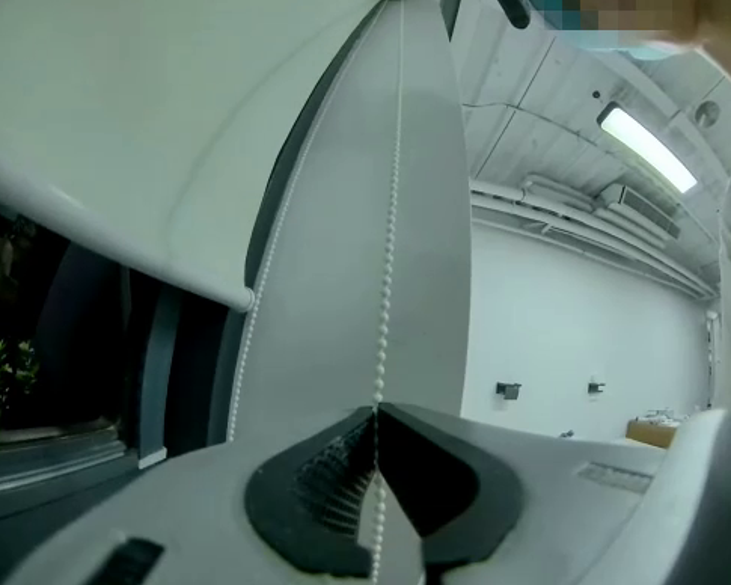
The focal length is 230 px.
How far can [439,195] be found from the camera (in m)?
0.256

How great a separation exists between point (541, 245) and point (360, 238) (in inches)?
93.12

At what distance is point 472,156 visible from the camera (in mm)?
1595

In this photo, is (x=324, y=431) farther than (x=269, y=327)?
No

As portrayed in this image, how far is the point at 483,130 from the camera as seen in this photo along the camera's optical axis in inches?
53.21

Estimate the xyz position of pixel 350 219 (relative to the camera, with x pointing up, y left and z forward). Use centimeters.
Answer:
(8.3, 1.7, 25.0)

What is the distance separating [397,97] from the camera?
1.023 ft

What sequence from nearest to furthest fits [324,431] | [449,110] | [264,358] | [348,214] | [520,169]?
[324,431]
[264,358]
[348,214]
[449,110]
[520,169]

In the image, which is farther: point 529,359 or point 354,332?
point 529,359

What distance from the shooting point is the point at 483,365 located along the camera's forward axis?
1.621 meters

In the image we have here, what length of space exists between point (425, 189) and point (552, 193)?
2032 millimetres

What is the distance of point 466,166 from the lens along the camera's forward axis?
268 millimetres

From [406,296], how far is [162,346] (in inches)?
8.84

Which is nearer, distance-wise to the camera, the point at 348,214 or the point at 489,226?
the point at 348,214

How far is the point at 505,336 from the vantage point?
1670 millimetres

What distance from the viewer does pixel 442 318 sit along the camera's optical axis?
0.219 meters

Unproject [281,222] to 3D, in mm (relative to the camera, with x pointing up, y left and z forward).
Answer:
(82, 98, 250)

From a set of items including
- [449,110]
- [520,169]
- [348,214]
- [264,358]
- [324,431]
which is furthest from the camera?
[520,169]

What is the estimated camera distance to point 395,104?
30.6 centimetres

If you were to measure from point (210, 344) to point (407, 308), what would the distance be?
19.0 cm

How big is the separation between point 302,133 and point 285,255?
178 millimetres

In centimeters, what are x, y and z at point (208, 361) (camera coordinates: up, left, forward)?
(-6.1, 14.1, 17.6)

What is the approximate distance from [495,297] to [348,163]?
6.067 feet
